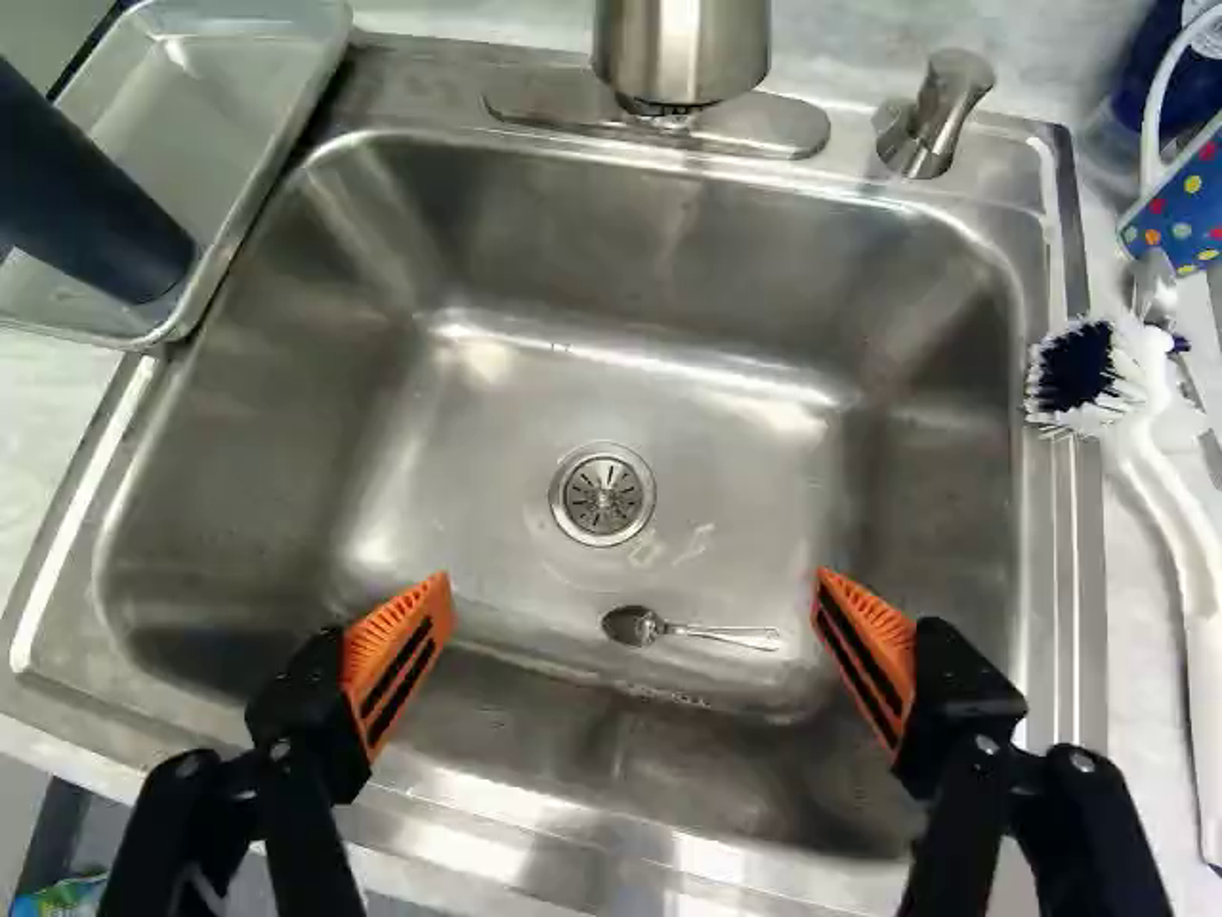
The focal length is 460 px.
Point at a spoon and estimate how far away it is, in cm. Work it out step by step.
Location: (713, 633)
Edges: (602, 625), (777, 630)
Span in pixels = √((777 - 602)² + (630 - 625)²) = 175 px
True span ≈ 16.5 cm
Distance = focal length × true span / span in pixels = 460 × 16.5 / 175 = 43.4 cm
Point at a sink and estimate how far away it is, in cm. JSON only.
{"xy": [459, 404], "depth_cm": 50.2}
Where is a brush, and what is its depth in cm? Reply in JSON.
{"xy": [1083, 375], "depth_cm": 23.5}
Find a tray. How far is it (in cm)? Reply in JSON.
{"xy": [216, 86], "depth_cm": 36.8}
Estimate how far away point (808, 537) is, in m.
0.446
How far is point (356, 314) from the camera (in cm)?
43.2
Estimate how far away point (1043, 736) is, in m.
0.225
